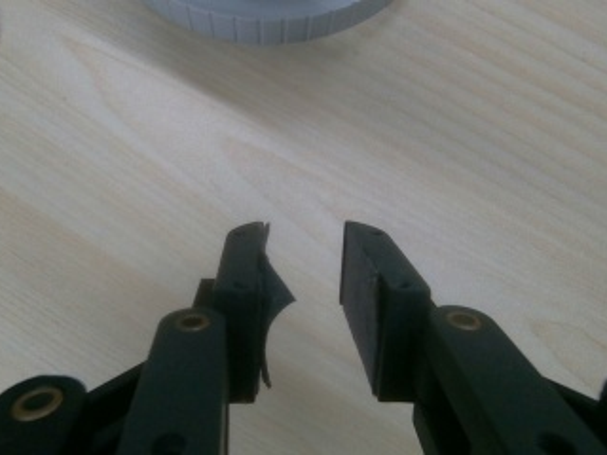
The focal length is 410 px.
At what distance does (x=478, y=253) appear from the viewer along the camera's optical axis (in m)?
0.173

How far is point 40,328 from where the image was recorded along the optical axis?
6.04 inches

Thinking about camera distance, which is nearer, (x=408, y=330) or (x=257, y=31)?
(x=408, y=330)

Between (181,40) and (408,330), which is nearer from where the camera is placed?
(408,330)

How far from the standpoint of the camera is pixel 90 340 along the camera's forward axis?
155mm

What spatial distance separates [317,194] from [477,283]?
0.073 m

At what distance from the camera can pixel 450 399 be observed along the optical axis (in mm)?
62

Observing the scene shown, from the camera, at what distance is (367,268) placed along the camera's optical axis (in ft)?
0.290

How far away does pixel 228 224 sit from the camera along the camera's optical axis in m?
0.166

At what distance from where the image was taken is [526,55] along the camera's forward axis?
0.624 feet

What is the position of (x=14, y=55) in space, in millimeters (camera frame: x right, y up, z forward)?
(-127, 76, 170)

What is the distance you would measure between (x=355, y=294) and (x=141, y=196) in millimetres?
109

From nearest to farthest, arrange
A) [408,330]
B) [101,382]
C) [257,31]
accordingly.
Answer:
[408,330]
[101,382]
[257,31]

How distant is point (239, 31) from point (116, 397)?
15.7cm

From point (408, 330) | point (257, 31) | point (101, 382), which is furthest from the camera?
point (257, 31)

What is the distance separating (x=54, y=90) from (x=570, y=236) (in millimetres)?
226

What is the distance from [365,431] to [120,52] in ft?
0.613

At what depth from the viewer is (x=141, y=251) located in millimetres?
162

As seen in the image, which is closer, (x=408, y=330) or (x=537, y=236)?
(x=408, y=330)

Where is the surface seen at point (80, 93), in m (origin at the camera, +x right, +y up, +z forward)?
(-0.096, 0.058, 0.170)

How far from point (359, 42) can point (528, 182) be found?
94mm

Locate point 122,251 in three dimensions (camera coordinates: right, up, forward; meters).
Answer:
(-0.073, -0.010, 0.161)

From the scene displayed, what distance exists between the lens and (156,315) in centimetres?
15.8
